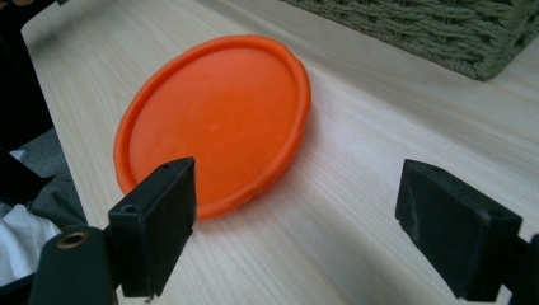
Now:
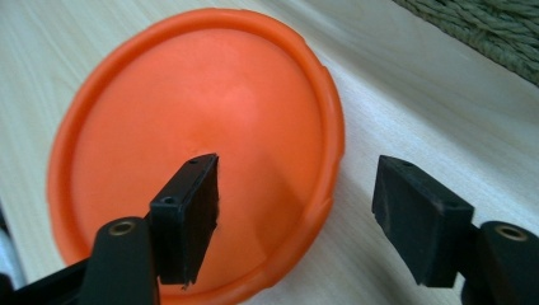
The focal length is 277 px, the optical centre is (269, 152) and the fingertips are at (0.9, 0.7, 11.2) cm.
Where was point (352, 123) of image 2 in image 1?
[322, 98]
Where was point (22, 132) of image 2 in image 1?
[91, 132]
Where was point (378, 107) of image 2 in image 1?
[339, 87]
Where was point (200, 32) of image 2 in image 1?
[219, 52]
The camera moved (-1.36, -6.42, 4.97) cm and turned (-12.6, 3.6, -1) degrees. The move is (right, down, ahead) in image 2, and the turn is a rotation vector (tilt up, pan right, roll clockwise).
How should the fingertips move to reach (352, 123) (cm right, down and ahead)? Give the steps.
Match in image 1: (322, 98)
Lens distortion: small
Without the rotation = (322, 98) rotated by (12.6, -3.6, 1) degrees = (309, 33)
Disparity in y = 33 - 123 = -90 px
Pixels from centre = 33 - 152 = -119 px
Depth = (focal length * move down - pixels from centre * move ahead) / disparity = (277 * (-6.42) - (-119) * 4.97) / (-90) = (-1778.34 - (-591.43)) / (-90) = -1186.91 / (-90) = 13.2 cm
Right of the camera = (x - centre x) * depth / focal length = (352 - 269) * 13.2 / 277 = 4.0 cm
Down from the camera = (y - centre y) * depth / focal length = (123 - 152) * 13.2 / 277 = -1.4 cm
From the fingertips = (right, down, depth) - fingertips = (4.0, -1.4, 13.2) - (0.9, 0.7, 11.2) = (3.1, -2.1, 2.0) cm
Would closing now pinch that exact spot? no
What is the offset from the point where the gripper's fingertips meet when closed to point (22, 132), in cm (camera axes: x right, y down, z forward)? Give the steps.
Match in image 1: (91, 132)
Lens distortion: small
Without the rotation = (91, 132) rotated by (12.6, -3.6, 1) degrees = (58, 63)
Disparity in y = 63 - 132 = -69 px
Pixels from centre = 63 - 152 = -89 px
Depth = (focal length * move down - pixels from centre * move ahead) / disparity = (277 * (-6.42) - (-89) * 4.97) / (-69) = (-1778.34 - (-442.33)) / (-69) = -1336.01 / (-69) = 19.4 cm
Right of the camera ~ -17.5 cm
Down from the camera ~ -1.4 cm
From the fingertips = (right, down, depth) - fingertips = (-17.5, -1.4, 19.4) - (0.9, 0.7, 11.2) = (-18.4, -2.1, 8.2) cm
Would closing now pinch that exact spot? no
